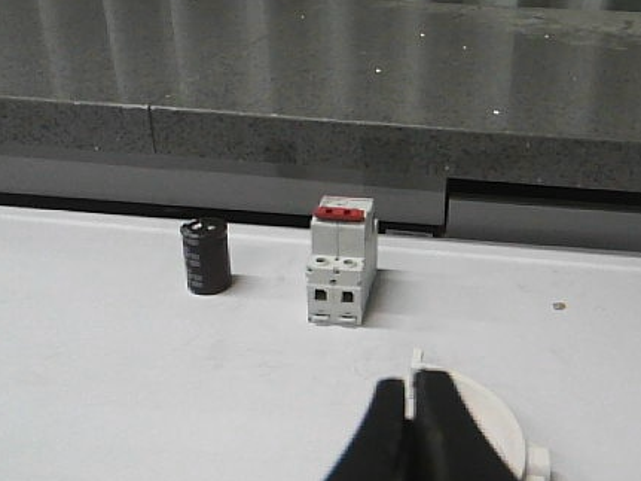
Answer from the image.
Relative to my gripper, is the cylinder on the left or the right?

Left

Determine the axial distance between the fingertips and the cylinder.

36.1 centimeters

